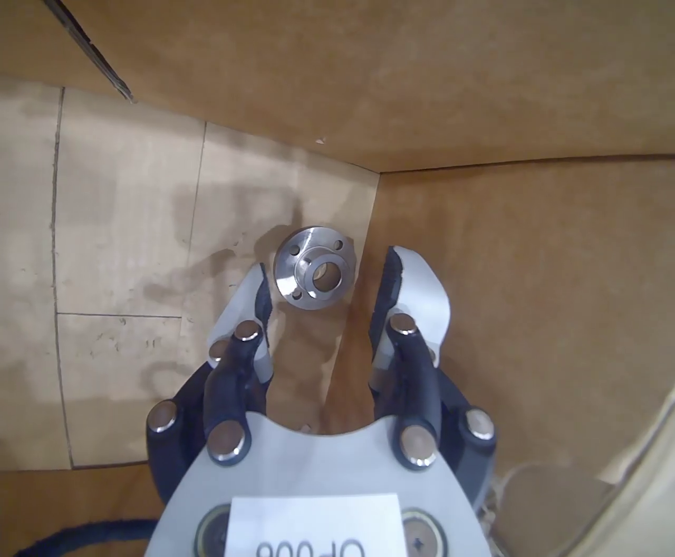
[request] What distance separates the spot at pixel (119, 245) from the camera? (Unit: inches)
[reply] Approximately 5.0 inches
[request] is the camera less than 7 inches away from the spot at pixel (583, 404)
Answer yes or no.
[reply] Yes
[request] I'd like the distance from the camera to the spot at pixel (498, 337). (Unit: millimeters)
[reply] Approximately 95 millimeters
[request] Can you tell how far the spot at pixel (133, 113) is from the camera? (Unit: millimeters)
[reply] Approximately 115 millimeters
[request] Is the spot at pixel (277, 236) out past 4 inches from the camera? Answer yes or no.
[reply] Yes
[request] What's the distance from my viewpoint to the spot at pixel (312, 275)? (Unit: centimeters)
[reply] Approximately 15.8 centimeters
